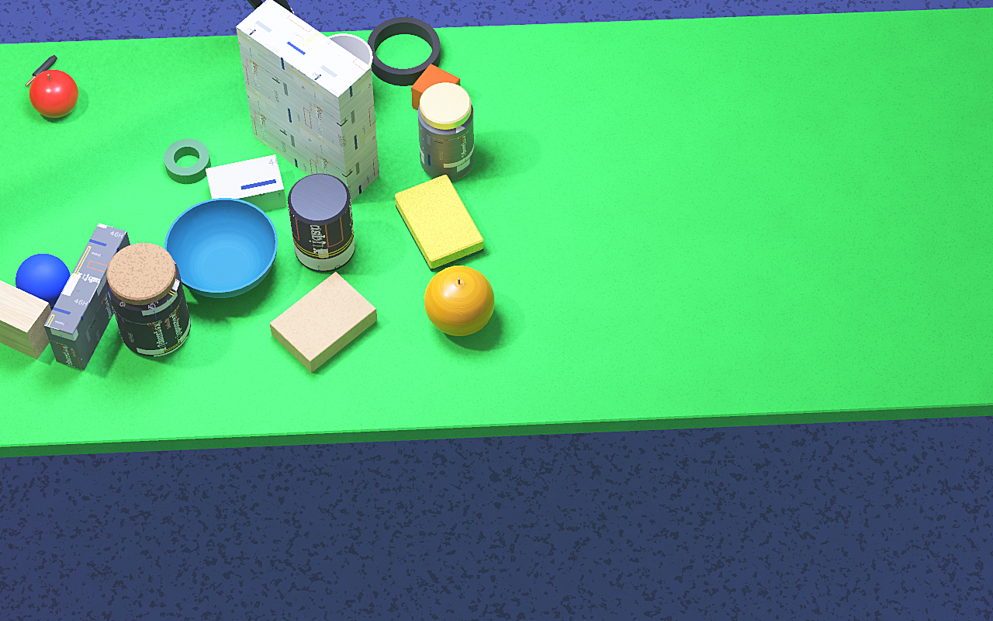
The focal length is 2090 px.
**Question:** How far is the point at column 181, row 225 from me, looking through this camera?
**Answer:** 2.52 m.

**Question:** How far is the jar seen at column 148, row 300 from where the picture was taken?
**Answer:** 2.36 m.

**Question:** Would you say the bowl seen at column 222, row 247 lies more than 2 m from where the camera is? (yes/no)
**Answer:** Yes.

